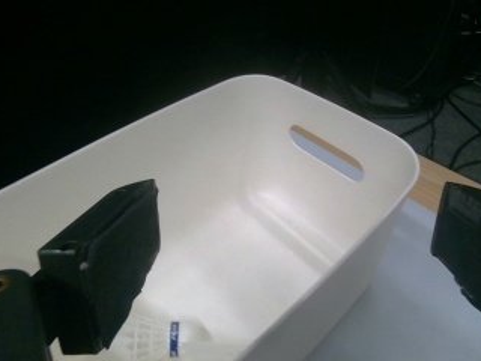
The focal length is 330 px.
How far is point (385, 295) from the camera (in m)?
0.294
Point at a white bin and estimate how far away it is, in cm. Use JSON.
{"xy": [283, 176], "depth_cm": 34.1}
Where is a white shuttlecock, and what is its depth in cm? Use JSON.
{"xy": [151, 340], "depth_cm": 24.4}
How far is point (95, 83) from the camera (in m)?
1.014
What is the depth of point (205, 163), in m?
0.319
